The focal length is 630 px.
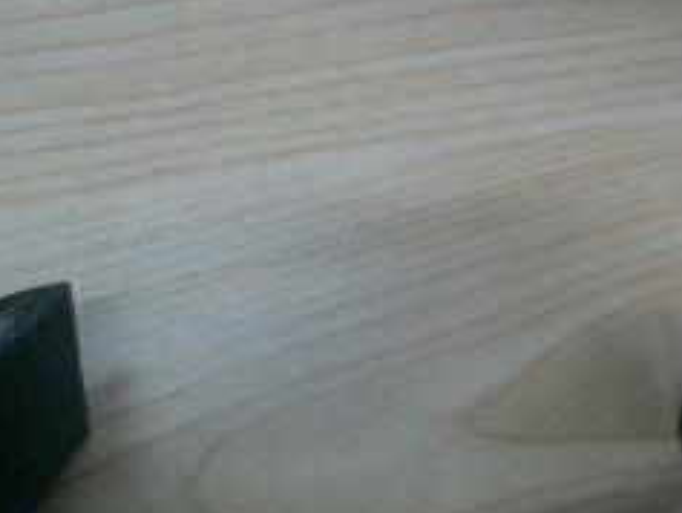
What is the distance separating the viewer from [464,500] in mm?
92

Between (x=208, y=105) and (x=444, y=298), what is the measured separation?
0.061 metres

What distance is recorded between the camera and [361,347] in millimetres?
103

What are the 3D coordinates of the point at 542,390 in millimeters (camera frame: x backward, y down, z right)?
(-100, 22, 32)

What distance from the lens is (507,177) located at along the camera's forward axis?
119 millimetres

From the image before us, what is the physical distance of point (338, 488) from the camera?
0.302ft

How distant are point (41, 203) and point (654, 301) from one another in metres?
0.110

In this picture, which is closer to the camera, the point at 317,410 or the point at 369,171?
the point at 317,410

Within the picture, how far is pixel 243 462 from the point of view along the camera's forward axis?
0.093 metres

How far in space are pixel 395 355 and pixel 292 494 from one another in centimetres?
2.7

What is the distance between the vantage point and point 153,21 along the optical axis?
0.445 feet

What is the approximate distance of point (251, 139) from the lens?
0.122m

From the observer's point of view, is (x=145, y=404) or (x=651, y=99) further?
(x=651, y=99)

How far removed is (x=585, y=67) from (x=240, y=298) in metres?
0.086

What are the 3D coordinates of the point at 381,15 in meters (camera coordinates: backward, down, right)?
(-0.138, -0.052, 0.009)

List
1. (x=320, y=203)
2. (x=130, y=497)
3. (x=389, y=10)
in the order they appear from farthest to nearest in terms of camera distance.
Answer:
(x=389, y=10) → (x=320, y=203) → (x=130, y=497)

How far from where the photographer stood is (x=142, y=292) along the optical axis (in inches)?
4.18

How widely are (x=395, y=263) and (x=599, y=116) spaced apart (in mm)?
54

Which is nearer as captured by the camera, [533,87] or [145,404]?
[145,404]

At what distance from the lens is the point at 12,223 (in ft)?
0.367

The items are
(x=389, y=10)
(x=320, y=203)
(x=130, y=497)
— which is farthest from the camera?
(x=389, y=10)

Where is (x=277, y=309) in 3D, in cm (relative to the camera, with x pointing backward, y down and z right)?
(-10.5, 0.9, -1.1)

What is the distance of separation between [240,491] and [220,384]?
1.7cm
